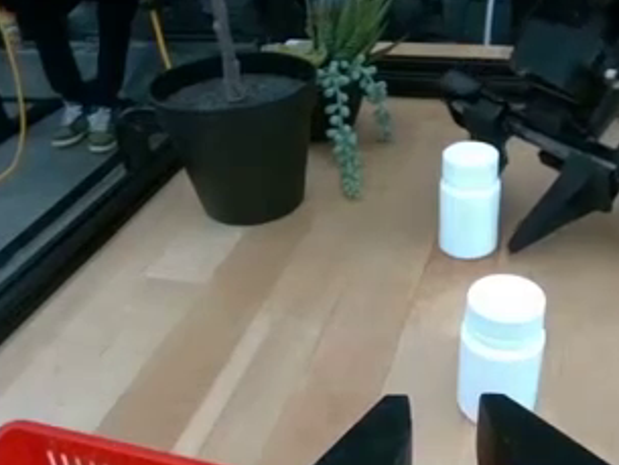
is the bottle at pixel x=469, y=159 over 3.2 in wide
nope

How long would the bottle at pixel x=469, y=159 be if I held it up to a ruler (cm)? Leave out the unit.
7.5

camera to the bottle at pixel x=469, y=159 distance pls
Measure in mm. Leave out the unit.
407

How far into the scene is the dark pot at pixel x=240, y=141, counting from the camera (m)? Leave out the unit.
0.436

